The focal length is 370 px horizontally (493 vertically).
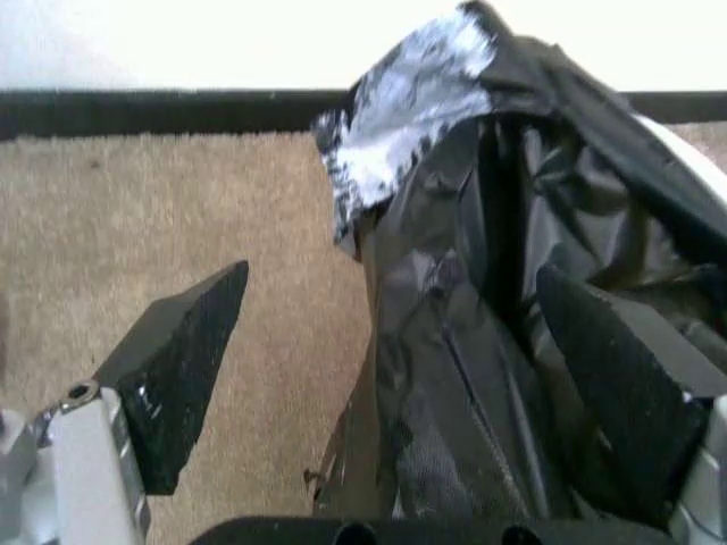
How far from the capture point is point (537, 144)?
0.174m

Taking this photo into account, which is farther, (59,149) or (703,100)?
(703,100)

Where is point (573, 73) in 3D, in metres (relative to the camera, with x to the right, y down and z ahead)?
(0.101, -0.073, 0.174)

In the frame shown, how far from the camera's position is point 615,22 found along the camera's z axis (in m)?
0.482

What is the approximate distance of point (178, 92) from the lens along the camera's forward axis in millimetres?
423

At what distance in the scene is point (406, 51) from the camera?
19.8 centimetres

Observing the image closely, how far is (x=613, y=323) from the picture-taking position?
91mm

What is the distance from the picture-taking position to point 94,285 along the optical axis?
0.385 m

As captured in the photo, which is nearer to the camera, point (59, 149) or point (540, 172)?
point (540, 172)

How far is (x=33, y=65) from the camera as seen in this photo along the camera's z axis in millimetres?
365

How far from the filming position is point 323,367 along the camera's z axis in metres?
0.406

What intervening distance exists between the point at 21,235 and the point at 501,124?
47.2 centimetres

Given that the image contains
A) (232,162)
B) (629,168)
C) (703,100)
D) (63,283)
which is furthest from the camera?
(703,100)

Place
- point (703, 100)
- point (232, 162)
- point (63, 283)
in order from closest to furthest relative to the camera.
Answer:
1. point (63, 283)
2. point (232, 162)
3. point (703, 100)

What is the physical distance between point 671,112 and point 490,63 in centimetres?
71.4

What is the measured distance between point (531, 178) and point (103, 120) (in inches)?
18.22

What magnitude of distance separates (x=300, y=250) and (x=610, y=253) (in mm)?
340

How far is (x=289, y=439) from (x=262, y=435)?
0.026 m

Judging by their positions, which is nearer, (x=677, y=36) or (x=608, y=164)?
(x=608, y=164)

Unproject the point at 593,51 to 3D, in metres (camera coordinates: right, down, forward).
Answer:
(0.327, -0.238, 0.514)

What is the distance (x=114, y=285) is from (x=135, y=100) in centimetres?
15.9

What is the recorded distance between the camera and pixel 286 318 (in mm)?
417

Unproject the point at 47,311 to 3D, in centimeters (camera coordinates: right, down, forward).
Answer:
(-31.7, 2.7, 36.6)
